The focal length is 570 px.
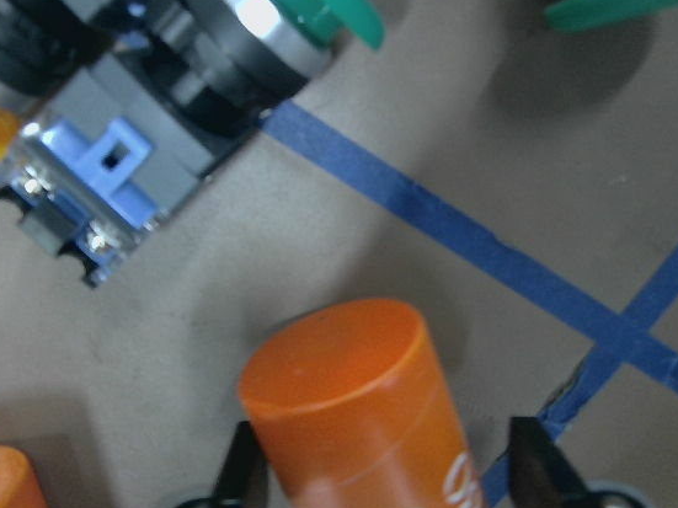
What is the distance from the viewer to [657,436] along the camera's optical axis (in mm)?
170

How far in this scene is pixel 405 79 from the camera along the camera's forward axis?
0.14 meters

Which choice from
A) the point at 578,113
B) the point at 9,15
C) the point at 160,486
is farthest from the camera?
the point at 160,486

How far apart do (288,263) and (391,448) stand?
0.06 metres

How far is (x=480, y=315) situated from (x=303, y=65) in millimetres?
86

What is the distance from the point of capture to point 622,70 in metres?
0.14

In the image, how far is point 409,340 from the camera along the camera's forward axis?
0.400ft

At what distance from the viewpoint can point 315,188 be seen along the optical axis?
145 mm

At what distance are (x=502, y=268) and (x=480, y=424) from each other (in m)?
0.05

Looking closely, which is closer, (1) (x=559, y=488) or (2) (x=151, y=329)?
(1) (x=559, y=488)

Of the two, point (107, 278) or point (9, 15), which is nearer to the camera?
point (9, 15)

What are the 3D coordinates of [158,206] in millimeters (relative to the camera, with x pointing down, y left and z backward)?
(-9, 35, -111)

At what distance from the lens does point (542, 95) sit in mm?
139

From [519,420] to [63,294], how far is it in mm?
126

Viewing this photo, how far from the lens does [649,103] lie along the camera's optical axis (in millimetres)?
140

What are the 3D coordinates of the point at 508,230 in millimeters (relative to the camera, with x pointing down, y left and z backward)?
(-6, -44, -149)

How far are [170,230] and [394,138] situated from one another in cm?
6.2

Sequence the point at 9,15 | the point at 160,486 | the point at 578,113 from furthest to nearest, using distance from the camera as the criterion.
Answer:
the point at 160,486
the point at 578,113
the point at 9,15

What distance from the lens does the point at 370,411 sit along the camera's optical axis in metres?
0.11

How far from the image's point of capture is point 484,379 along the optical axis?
0.16 meters

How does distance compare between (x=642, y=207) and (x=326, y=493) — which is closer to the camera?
(x=326, y=493)

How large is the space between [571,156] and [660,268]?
0.04m

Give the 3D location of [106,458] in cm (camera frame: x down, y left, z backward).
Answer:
(6.0, 6.9, -17.0)
